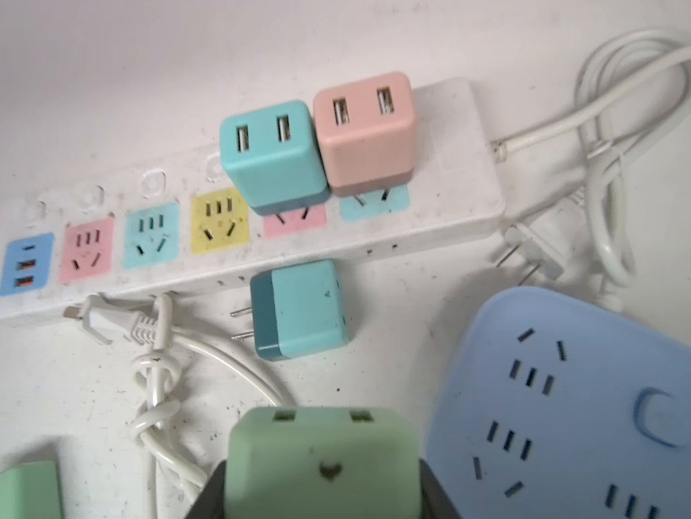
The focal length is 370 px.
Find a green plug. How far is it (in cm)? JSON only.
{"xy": [10, 514], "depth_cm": 18.4}
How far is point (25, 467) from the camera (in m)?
0.20
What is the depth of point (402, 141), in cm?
15.3
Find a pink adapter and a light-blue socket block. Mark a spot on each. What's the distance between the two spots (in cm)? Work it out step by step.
Pink adapter: at (366, 111), depth ≈ 14.9 cm
Light-blue socket block: at (274, 171), depth ≈ 16.1 cm
Difference in the image plane ≈ 4.3 cm
Depth difference = 16.1 - 14.9 = 1.2 cm
Distance = sqrt(difference in the image plane^2 + depth difference^2) = sqrt(4.3^2 + 1.2^2) = 4.5 cm
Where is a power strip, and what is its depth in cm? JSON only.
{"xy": [156, 226], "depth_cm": 21.2}
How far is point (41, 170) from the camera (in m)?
0.29
